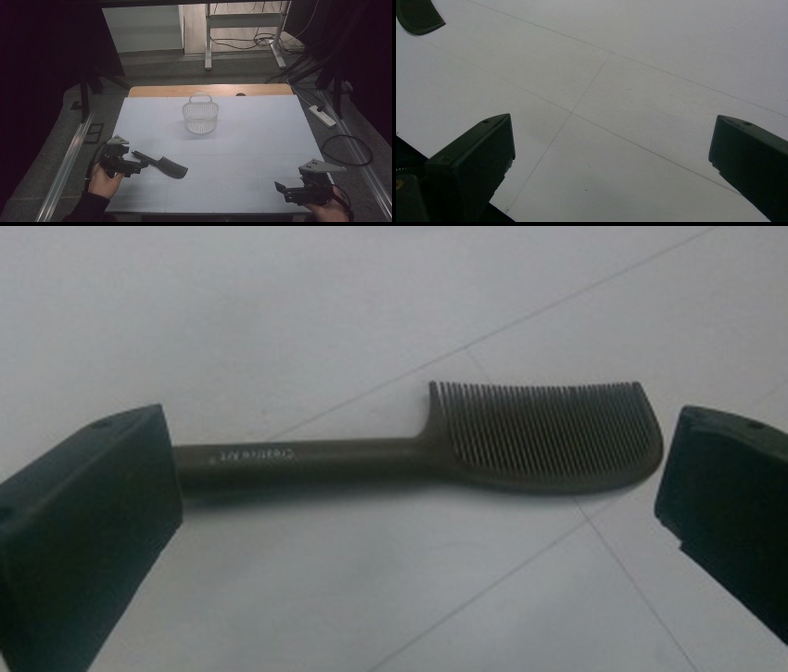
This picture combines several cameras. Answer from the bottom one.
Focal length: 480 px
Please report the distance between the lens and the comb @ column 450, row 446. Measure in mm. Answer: Its depth is about 192 mm.
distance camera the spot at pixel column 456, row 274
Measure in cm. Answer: Estimated at 23.8 cm.
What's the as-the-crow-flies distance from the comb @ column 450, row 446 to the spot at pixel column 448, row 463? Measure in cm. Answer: Around 0.8 cm, point to point.
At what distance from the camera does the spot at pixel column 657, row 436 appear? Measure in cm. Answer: Depth: 21.9 cm.
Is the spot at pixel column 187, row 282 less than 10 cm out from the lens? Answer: no
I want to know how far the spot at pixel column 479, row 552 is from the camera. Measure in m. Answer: The spot at pixel column 479, row 552 sits about 0.189 m away.
